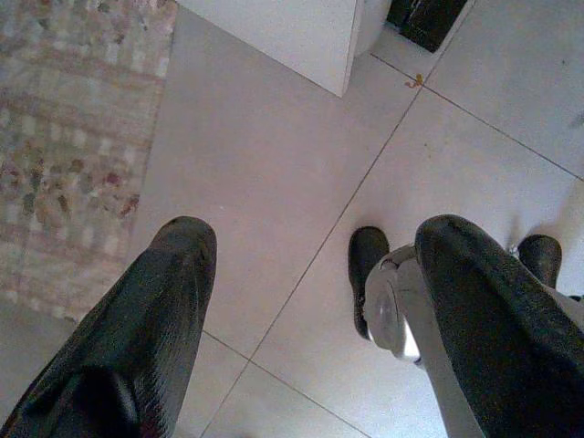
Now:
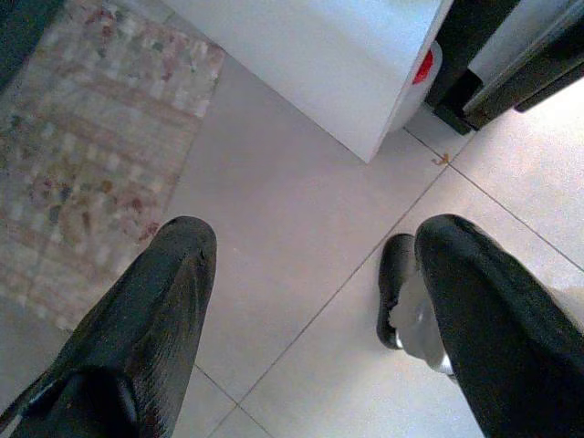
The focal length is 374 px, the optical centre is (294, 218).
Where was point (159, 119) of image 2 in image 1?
[119, 85]
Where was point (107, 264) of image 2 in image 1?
[93, 245]
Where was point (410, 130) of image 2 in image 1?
[378, 56]
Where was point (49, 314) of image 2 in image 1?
[43, 305]
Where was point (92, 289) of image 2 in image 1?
[83, 273]
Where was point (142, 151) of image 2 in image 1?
[108, 123]
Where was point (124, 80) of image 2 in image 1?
[75, 50]
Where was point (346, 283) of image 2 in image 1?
[337, 222]
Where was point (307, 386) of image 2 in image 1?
[315, 330]
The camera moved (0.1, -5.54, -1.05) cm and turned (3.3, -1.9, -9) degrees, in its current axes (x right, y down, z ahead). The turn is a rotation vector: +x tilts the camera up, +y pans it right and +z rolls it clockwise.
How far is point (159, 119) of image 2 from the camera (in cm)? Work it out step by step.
Match in image 1: (119, 85)
Lens distortion: small
Without the rotation = (119, 85) rotated by (-3.3, 1.9, 9) degrees = (158, 87)
Parallax in y = 87 − 119 = -32 px
Pixels from centre = 87 − 218 = -131 px
Depth = (focal length × move down − pixels from centre × move ahead) / parallax = (374 × (-5.54) − (-131) × (-1.05)) / (-32) = (-2071.96 − 137.55) / (-32) = -2209.51 / (-32) = 69.0 cm
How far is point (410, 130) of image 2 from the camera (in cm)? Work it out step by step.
Match in image 1: (378, 56)
Lens distortion: small
Without the rotation = (378, 56) rotated by (-3.3, 1.9, 9) degrees = (412, 95)
Parallax in y = 95 − 130 = -35 px
Pixels from centre = 95 − 218 = -123 px
Depth = (focal length × move down − pixels from centre × move ahead) / parallax = (374 × (-5.54) − (-123) × (-1.05)) / (-35) = (-2071.96 − 129.15) / (-35) = -2201.11 / (-35) = 62.9 cm
